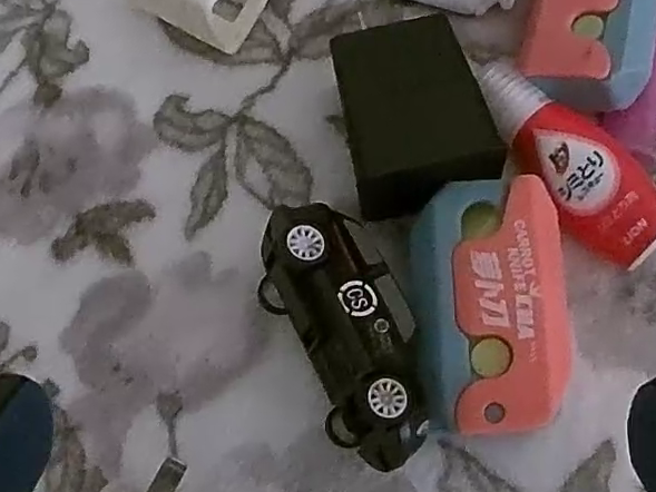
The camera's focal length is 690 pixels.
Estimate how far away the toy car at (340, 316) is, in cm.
17.8
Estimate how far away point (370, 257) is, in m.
0.184
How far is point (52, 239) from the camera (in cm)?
22.0
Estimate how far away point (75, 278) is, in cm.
21.4
